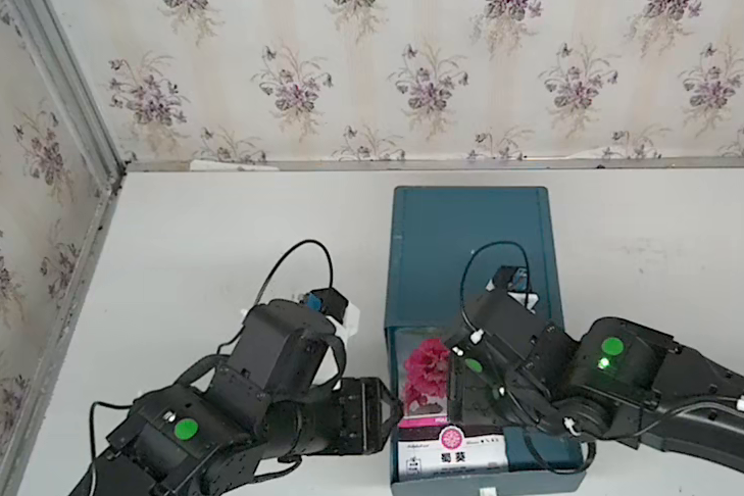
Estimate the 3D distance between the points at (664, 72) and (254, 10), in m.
0.618
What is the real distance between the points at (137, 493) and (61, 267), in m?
0.760
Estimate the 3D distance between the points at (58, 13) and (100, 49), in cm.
7.2
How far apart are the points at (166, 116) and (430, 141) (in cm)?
42.2
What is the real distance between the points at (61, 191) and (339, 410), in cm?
72.0
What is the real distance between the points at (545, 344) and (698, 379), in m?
0.117
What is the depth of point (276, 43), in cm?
110.1
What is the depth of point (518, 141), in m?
1.242
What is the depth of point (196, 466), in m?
0.482
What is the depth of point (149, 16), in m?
1.043
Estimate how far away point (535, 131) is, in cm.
122.8
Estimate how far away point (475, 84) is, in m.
1.162
